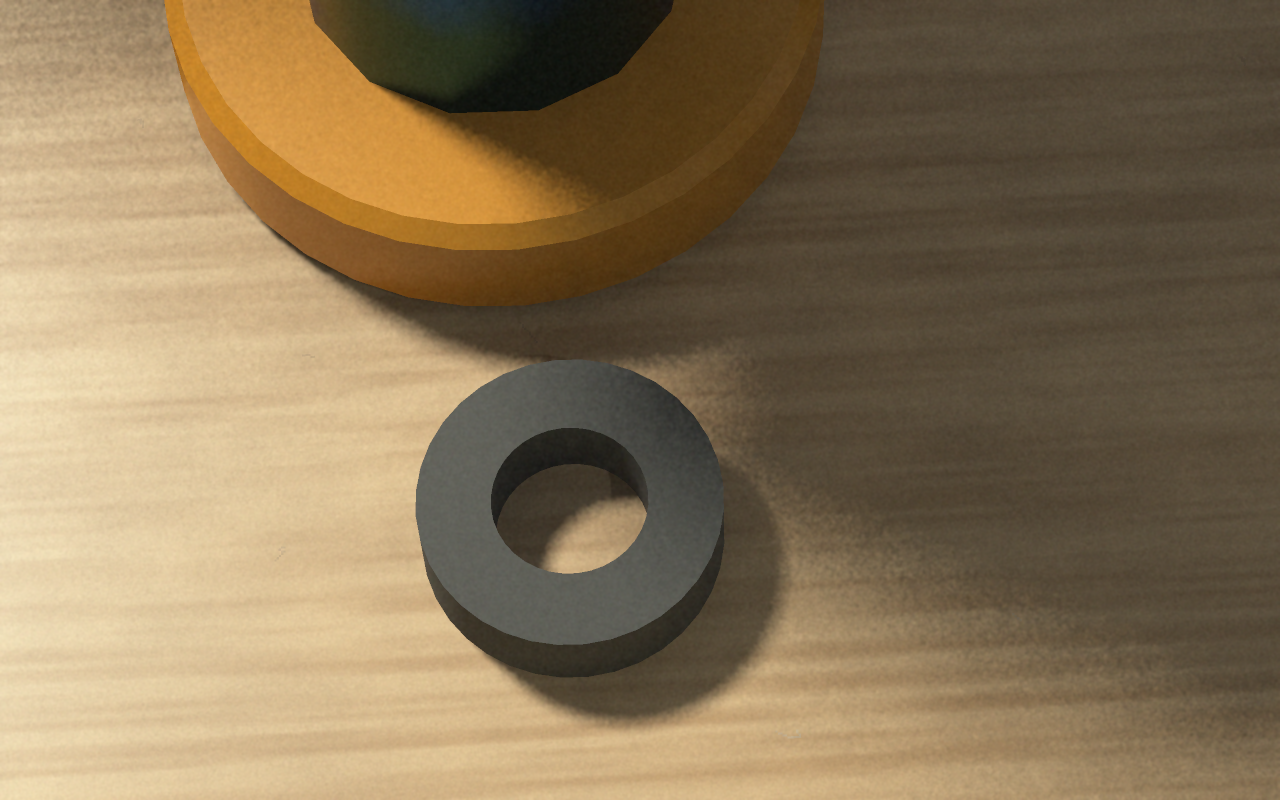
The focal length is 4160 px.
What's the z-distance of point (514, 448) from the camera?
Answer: ~847 millimetres
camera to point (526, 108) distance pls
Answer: ~859 millimetres
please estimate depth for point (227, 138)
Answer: ~864 millimetres
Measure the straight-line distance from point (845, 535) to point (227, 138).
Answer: ~152 millimetres
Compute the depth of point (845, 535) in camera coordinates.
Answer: ~858 millimetres
